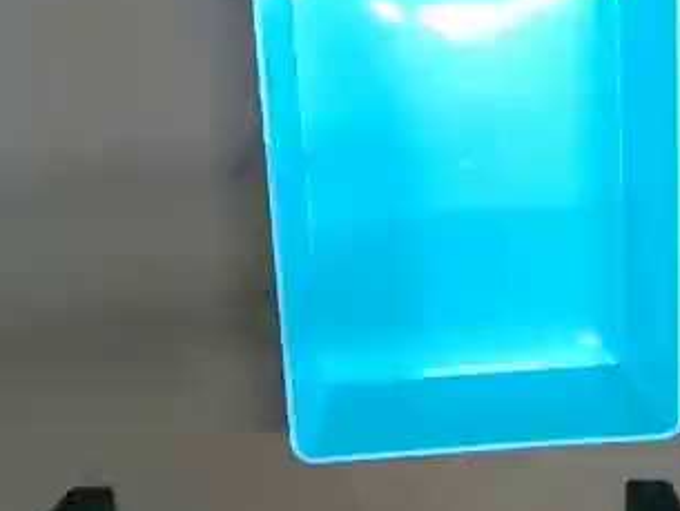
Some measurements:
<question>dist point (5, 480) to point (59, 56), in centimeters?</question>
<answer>30.9</answer>
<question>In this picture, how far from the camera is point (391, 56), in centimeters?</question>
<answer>57.3</answer>
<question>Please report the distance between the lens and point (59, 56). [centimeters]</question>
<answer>58.9</answer>
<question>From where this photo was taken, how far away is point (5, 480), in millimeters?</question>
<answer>663</answer>
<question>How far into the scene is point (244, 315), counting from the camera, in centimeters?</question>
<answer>62.3</answer>
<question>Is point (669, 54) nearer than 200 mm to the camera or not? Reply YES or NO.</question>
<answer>NO</answer>
